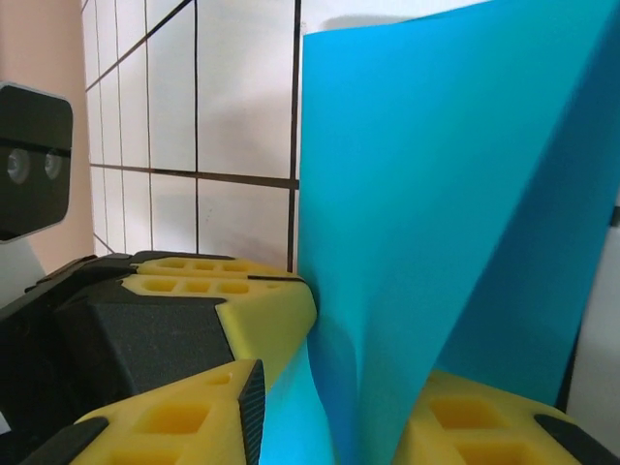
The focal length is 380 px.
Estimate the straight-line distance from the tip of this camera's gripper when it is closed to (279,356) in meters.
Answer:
0.031

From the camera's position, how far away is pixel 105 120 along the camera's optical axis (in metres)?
0.437

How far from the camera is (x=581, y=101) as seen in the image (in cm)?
6.9

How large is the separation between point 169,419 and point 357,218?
0.072 m

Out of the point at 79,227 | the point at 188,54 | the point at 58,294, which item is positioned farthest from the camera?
the point at 79,227

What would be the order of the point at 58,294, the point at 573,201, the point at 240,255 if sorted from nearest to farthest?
the point at 573,201
the point at 58,294
the point at 240,255

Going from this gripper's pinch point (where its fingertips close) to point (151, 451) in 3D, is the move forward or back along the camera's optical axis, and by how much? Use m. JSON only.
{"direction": "back", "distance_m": 0.036}

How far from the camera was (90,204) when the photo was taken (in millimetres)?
572

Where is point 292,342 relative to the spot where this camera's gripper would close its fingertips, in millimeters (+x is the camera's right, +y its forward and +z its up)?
(-8, 34, -1)

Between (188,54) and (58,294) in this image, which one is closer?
(58,294)

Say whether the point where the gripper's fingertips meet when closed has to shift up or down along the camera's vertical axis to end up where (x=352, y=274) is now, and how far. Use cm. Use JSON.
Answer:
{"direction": "up", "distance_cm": 2.3}

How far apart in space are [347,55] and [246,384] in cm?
9.4

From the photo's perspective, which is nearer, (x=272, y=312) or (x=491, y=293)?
(x=491, y=293)

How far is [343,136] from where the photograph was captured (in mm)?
117

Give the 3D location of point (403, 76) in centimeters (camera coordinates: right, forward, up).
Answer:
(2.4, 9.8, 4.1)

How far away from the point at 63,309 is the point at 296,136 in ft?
0.316

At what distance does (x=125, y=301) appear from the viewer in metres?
0.108

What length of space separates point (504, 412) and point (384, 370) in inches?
1.06

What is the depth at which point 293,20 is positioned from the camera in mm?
143

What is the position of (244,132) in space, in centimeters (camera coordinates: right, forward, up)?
(-3.0, 17.9, 4.9)

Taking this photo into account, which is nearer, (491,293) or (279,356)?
(491,293)

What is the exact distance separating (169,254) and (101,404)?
0.064m

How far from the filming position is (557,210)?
0.075 meters

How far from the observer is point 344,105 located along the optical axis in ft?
0.380

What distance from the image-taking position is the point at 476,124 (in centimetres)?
8.4

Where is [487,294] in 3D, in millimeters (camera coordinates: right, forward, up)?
(41, 88, -13)

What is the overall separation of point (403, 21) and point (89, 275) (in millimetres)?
128
